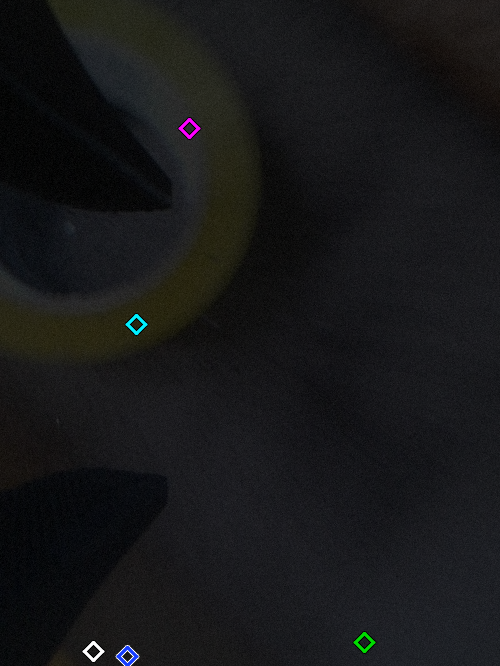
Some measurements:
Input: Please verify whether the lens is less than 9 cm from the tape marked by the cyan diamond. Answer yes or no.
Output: no
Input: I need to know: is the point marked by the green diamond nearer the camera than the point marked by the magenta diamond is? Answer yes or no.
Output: no
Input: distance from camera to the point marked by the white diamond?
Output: I'd estimate 21.9 cm.
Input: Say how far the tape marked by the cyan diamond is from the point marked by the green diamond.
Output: My estimate is 16.7 cm.
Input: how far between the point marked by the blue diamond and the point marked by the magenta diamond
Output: Just about 19.7 cm.
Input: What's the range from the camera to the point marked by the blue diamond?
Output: It's 22.0 cm away.
